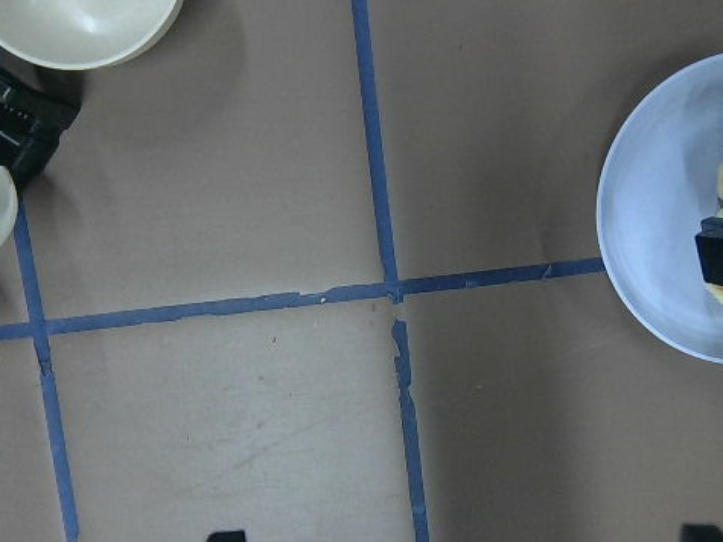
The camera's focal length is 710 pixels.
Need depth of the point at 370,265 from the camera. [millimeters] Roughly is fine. Around 477mm
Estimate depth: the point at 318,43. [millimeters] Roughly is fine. Around 467mm
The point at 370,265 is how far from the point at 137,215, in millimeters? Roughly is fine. Around 158mm
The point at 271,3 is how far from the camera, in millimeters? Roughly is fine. Around 467mm
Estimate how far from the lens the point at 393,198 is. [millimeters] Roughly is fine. Around 473mm
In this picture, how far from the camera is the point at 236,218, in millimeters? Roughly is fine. Around 478mm
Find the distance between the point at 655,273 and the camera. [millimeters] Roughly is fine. Around 464mm
